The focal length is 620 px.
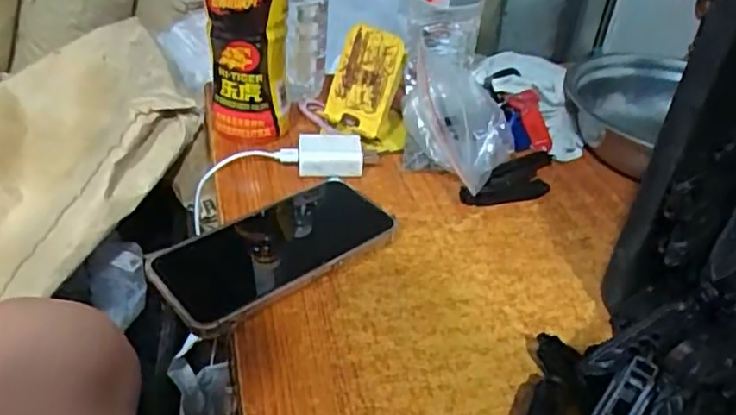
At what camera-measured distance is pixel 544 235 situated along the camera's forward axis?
485 millimetres

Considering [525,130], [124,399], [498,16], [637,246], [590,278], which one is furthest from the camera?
[498,16]

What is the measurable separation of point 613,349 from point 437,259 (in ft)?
0.47

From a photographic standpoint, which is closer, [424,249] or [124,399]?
[124,399]

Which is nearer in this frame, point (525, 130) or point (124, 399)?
point (124, 399)

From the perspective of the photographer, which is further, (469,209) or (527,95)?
(527,95)

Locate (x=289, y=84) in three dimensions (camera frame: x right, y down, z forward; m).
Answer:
(-0.081, -0.128, 0.645)

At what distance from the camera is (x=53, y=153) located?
766 millimetres

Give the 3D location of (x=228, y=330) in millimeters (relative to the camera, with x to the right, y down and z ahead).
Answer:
(-86, 76, 383)

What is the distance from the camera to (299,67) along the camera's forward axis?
2.019 feet

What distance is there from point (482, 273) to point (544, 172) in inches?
6.05

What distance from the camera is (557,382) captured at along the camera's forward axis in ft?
1.15

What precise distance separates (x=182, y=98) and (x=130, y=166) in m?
0.09

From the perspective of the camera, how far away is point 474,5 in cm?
59.0

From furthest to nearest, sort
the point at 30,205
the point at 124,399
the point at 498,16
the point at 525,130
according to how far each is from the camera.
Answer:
the point at 498,16, the point at 30,205, the point at 525,130, the point at 124,399

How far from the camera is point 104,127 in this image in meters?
0.73

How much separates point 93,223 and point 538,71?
47.2 centimetres

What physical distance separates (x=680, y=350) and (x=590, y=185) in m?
0.27

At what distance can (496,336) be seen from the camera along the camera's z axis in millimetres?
398

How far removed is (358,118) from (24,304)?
315 millimetres

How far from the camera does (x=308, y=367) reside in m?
0.37

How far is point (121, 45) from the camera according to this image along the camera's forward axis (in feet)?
2.43

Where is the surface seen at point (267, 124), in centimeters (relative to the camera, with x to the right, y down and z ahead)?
(-8.9, -7.3, 55.0)
